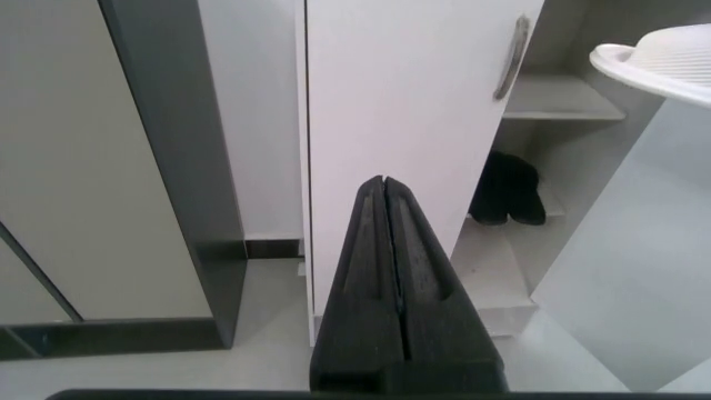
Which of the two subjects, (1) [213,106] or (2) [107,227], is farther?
(1) [213,106]

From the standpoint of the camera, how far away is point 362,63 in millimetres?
390

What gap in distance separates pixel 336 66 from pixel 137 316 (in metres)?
0.57

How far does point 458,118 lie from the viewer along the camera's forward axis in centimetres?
44.7

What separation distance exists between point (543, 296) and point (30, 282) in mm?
903

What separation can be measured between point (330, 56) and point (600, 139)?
47.5 cm

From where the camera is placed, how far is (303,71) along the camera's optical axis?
0.39m

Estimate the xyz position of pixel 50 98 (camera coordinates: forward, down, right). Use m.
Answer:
(0.382, -0.113, -0.322)

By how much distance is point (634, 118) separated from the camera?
0.52 m

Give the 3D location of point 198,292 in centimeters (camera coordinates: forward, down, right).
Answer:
(61.9, 15.0, -26.6)

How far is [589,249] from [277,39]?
0.64m

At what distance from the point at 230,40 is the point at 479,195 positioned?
1.645 ft

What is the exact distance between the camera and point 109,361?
28.23 inches

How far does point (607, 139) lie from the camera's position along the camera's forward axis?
569mm

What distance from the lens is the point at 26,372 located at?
0.69 metres

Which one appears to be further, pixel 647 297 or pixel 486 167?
pixel 486 167

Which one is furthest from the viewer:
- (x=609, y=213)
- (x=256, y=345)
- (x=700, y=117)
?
(x=256, y=345)

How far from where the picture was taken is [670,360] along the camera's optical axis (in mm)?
555

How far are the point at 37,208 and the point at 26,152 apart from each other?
9.1 centimetres

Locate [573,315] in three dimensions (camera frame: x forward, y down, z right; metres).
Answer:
(0.674, 0.207, 0.414)

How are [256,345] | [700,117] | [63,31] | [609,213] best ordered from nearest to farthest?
[63,31]
[700,117]
[609,213]
[256,345]

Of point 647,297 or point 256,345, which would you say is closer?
point 647,297

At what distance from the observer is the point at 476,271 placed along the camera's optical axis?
791 millimetres
